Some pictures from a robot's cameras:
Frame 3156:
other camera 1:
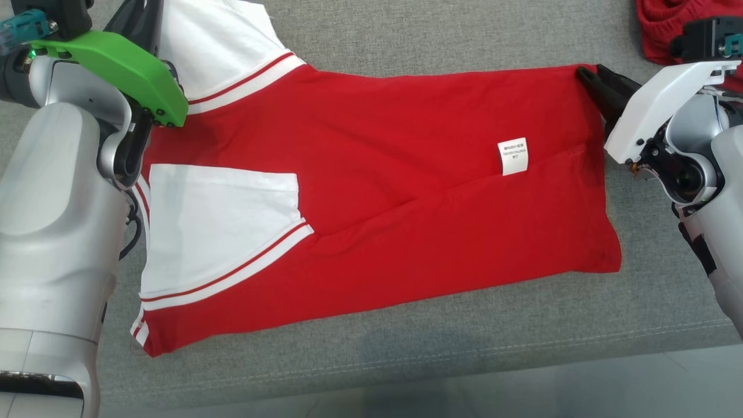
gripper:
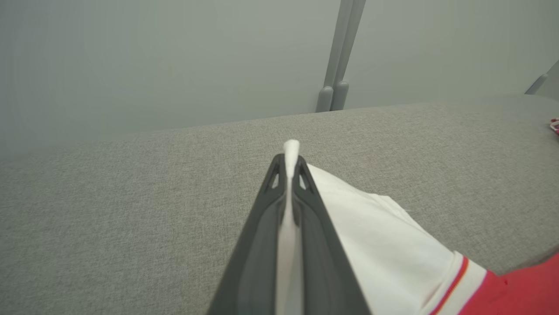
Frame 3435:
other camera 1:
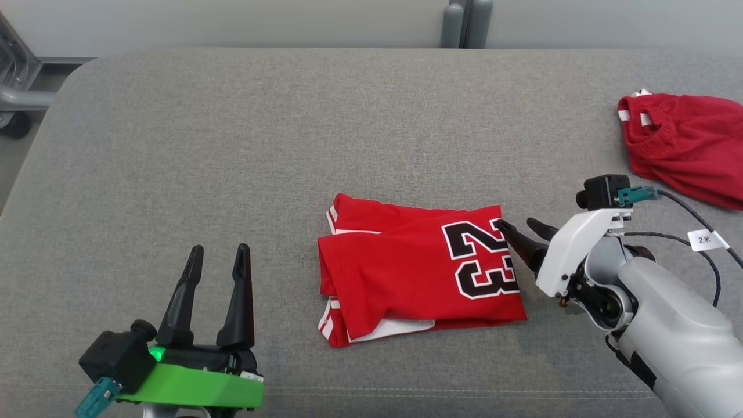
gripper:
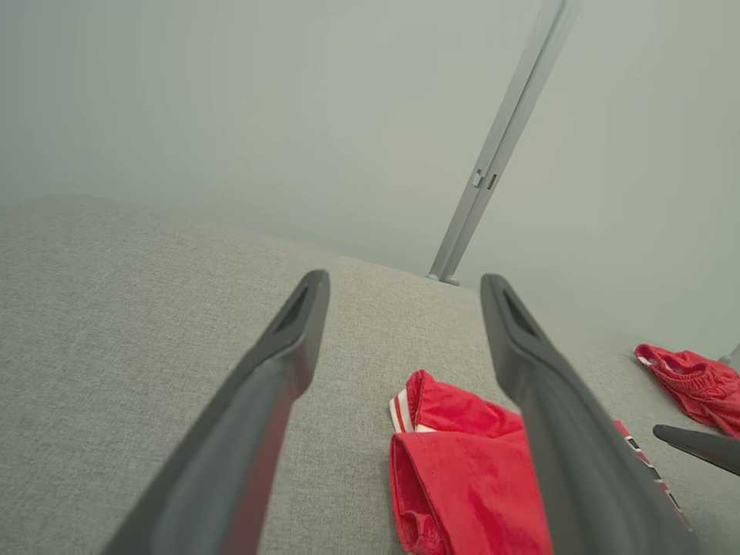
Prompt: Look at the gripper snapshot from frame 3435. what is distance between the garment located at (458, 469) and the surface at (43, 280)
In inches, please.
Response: 13.6in

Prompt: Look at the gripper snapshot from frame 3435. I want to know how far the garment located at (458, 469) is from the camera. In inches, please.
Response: 9.1in

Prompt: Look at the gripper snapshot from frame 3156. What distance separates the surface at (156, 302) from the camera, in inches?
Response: 5.1in

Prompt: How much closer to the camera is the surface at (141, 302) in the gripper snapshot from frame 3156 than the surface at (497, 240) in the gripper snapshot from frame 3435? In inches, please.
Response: 27.7in

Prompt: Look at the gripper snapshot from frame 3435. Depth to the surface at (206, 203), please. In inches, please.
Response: 30.1in

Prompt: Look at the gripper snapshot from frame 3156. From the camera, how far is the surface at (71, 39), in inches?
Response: 14.3in

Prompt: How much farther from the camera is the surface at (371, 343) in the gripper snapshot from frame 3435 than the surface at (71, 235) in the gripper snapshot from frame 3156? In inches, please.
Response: 7.7in

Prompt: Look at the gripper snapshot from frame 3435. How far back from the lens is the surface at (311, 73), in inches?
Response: 26.0in

